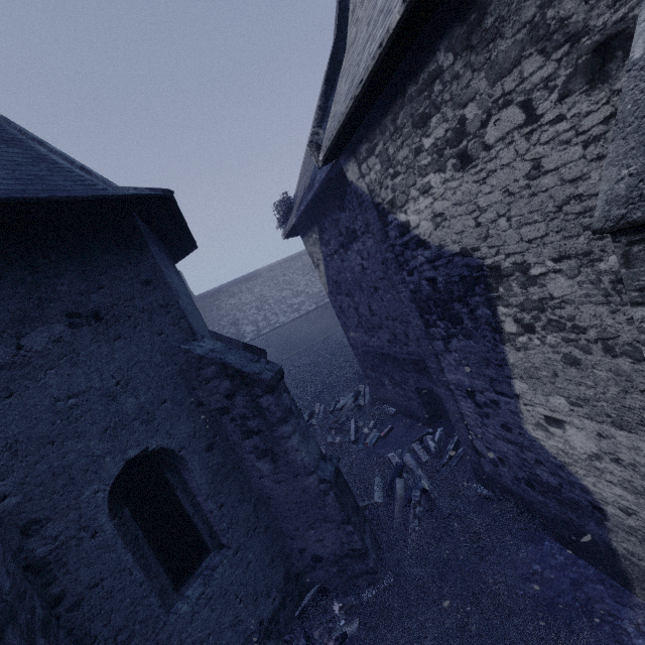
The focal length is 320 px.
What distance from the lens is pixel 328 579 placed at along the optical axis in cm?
546

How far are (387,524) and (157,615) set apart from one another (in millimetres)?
3994

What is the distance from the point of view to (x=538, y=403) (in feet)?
13.1

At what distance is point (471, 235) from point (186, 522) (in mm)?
5302

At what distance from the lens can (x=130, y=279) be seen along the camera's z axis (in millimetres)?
4711

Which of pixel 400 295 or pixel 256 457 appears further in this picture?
pixel 400 295

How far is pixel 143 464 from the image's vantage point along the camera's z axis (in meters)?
4.32

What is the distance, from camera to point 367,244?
292 inches

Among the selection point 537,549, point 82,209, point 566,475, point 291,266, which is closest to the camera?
point 566,475

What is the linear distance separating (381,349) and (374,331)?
62 cm

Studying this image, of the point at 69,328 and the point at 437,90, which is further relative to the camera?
the point at 69,328

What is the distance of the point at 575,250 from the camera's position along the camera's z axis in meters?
2.79

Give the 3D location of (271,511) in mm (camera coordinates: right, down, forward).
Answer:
(-844, 3133, 5348)

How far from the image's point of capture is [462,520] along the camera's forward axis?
5.76 metres

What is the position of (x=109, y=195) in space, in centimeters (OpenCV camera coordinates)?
(-273, -163, 412)

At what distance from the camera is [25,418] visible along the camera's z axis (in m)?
3.46

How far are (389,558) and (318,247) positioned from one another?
26.7 feet

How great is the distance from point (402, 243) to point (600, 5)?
3146mm

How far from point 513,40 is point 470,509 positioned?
6540 millimetres

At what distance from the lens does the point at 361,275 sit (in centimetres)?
845

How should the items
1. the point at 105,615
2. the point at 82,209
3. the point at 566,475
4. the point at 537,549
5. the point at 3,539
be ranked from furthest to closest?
1. the point at 537,549
2. the point at 82,209
3. the point at 566,475
4. the point at 105,615
5. the point at 3,539

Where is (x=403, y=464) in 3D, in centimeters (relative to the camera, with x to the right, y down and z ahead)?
(181, 315, 718)
